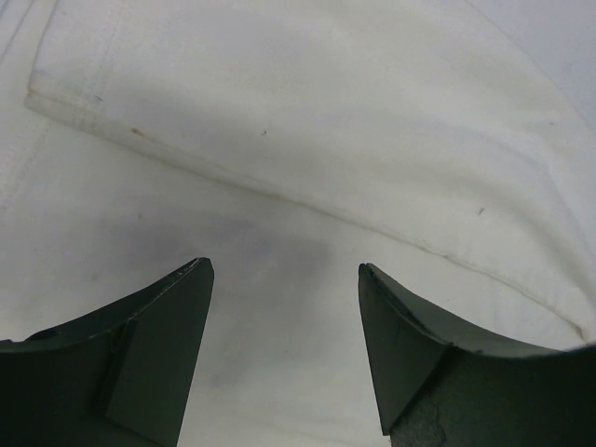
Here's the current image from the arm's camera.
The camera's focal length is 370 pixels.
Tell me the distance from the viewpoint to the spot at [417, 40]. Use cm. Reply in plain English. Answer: 18.3cm, roughly.
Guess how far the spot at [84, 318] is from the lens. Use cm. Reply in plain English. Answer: 8.6cm or so.
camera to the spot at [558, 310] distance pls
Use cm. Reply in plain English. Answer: Somewhere near 27.6cm.
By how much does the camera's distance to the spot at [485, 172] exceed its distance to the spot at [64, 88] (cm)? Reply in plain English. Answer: That's about 8.7cm.
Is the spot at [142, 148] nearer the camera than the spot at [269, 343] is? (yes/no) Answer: Yes
